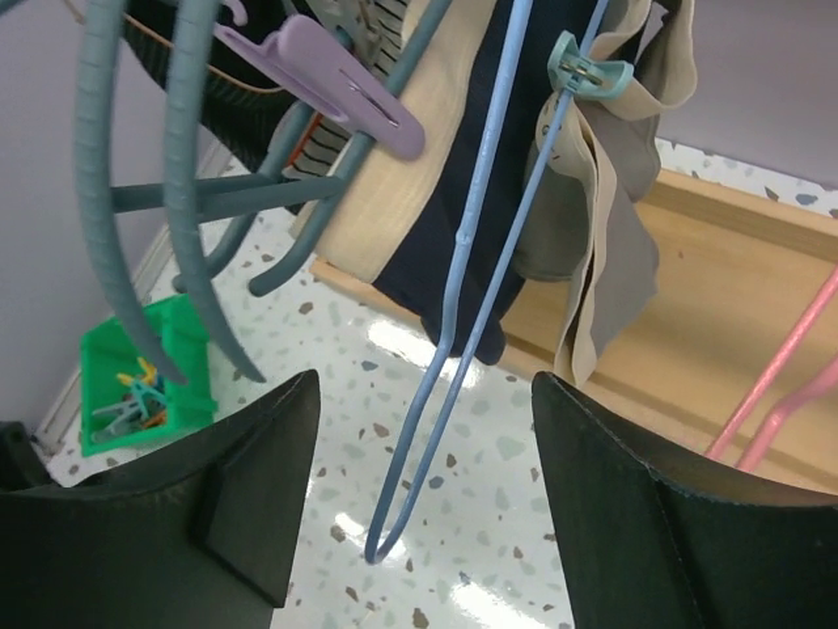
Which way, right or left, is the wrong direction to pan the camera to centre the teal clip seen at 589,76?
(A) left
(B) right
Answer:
A
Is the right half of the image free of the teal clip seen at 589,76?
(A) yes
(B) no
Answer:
B
